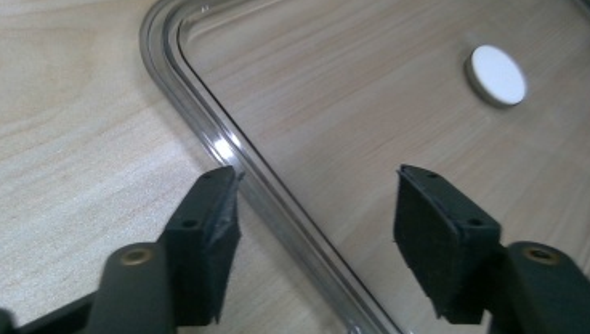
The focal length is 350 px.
[request] Where along the depth axis is the surface at [513, 270], counting from the camera? (Unit: cm) Format: JSON
[reply] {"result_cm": 6.2}
[request] From the camera's point of view, is the surface at [201, 304] more than 5 centimeters away? Format: JSON
[reply] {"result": true}
[request] How far is the surface at [4, 281] from where the picture was taken? (Unit: cm) Format: JSON
[reply] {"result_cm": 8.3}
[request] Report the depth value at the surface at [319, 121]. (Unit: cm) Format: JSON
[reply] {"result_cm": 13.7}
[request] How far is the surface at [457, 268] from where the picture was taken? (Unit: cm) Format: JSON
[reply] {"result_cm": 6.9}
[request] Could you estimate how much farther the surface at [510, 36] is from the camera than the surface at [326, 232]? (Unit: cm) Format: JSON
[reply] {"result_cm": 9.1}
[request] What's the distance between the surface at [510, 36] and the surface at [201, 304]? (Unit: cm) Format: JSON
[reply] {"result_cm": 23.2}
[request] Report the point-to-point distance between the surface at [326, 232] and the surface at [319, 121]. (Unit: cm) Format: JSON
[reply] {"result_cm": 4.3}
